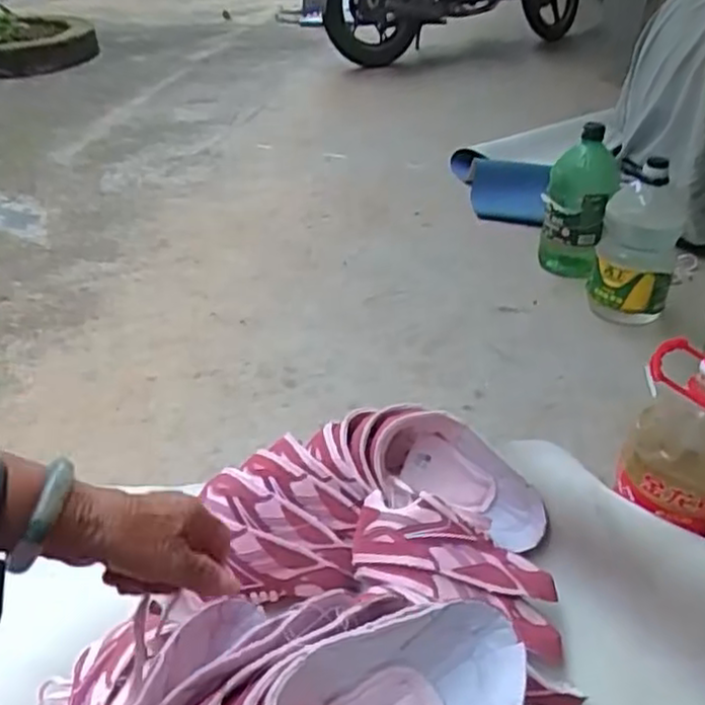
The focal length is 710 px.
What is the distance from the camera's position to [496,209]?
2.17 m

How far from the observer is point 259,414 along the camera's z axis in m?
1.28

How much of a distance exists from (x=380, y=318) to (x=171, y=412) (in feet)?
1.74

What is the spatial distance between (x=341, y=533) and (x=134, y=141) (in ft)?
6.26

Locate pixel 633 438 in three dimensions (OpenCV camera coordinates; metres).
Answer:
(0.336, 0.102, 0.853)

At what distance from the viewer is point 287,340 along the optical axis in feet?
5.01

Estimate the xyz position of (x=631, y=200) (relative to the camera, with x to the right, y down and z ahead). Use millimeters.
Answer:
(572, -312, 1464)

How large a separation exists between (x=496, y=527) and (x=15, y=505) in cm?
72.7

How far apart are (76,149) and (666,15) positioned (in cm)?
181.3

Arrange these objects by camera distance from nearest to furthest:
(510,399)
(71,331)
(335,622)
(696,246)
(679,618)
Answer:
(335,622)
(679,618)
(510,399)
(71,331)
(696,246)

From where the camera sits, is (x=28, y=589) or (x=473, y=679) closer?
(x=473, y=679)

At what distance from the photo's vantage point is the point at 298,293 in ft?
5.43

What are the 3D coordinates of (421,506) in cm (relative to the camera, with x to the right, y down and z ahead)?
(8.4, 18.8, 87.0)

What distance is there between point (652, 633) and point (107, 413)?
0.96 metres

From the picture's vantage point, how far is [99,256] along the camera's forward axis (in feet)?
5.85

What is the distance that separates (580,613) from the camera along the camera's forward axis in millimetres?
858

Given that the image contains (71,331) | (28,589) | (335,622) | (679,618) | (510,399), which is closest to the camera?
(335,622)

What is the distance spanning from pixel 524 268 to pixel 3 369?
3.743 feet

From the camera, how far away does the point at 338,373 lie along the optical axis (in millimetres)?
1391

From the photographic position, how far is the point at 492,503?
0.98m

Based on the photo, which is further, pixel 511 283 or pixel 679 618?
pixel 511 283

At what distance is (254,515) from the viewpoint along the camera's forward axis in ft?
2.99
